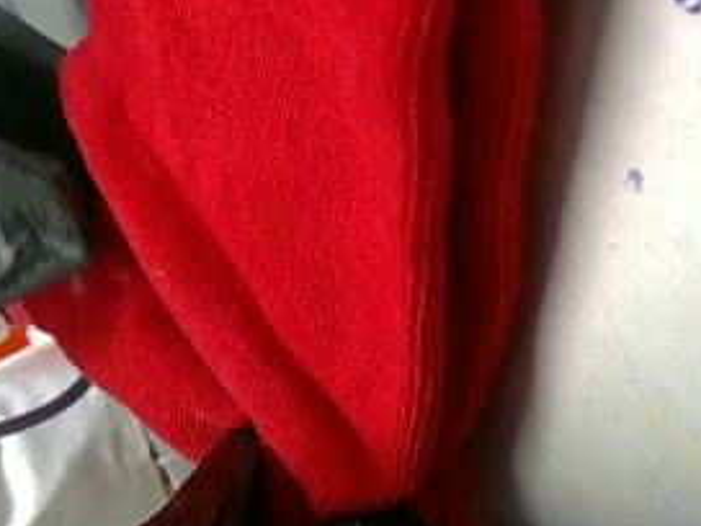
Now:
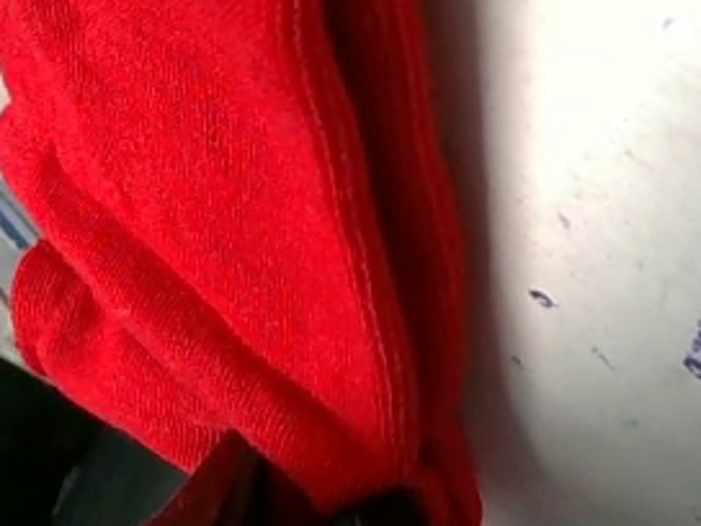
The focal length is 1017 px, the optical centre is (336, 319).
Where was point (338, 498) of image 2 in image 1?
on the gripper
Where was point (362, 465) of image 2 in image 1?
on the gripper
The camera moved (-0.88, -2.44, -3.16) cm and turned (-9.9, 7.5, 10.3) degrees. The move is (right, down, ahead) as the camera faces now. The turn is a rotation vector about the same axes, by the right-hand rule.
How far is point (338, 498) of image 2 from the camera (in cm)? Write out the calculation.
Same point in image 1: it moves with the camera, so can't triangulate
Depth ≈ 11.0 cm
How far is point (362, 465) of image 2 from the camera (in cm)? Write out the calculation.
Same point in image 1: it moves with the camera, so can't triangulate
Depth ≈ 10.5 cm
